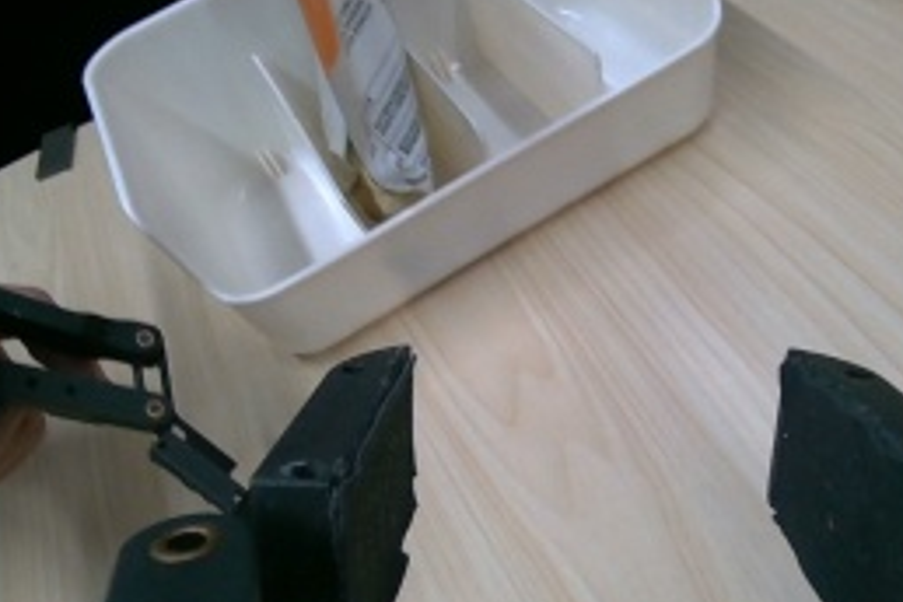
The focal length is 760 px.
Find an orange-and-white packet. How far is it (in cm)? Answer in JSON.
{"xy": [369, 99], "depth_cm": 28.0}
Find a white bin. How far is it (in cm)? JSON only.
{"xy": [554, 36], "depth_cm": 30.2}
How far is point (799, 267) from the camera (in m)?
0.280
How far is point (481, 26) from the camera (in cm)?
37.5
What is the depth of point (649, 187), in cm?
32.2
